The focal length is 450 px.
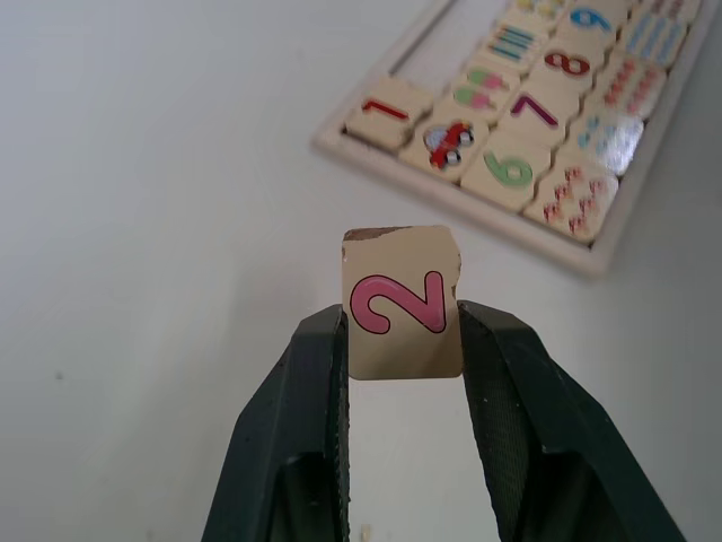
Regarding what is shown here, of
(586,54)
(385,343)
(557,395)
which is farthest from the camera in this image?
(586,54)

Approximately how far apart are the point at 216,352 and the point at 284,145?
0.095 m

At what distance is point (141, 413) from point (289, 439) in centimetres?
10.8

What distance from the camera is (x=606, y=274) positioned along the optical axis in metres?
0.165

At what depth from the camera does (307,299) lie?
0.532 ft

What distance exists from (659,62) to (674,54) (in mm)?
10

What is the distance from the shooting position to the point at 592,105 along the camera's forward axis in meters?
0.196

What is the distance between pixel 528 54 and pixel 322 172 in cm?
11.7

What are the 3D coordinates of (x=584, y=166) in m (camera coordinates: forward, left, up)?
(0.181, -0.092, 0.043)

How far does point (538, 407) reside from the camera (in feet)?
0.209

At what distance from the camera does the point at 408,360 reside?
0.314 feet

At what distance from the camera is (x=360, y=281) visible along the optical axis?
99mm

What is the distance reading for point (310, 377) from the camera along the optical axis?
0.069m

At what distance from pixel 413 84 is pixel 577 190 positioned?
0.293 feet

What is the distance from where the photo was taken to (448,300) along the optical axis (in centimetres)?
9.8

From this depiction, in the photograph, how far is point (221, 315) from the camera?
160mm

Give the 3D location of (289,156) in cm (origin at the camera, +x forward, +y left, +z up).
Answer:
(19.2, 3.1, 4.9)

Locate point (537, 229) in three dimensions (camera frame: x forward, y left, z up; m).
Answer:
(0.170, -0.068, 0.016)

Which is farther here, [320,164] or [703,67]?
[703,67]

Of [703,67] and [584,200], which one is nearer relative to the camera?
[584,200]

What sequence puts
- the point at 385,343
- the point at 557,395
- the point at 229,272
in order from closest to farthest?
1. the point at 557,395
2. the point at 385,343
3. the point at 229,272

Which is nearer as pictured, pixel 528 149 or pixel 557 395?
pixel 557 395

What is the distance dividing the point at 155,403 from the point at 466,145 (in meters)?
0.154
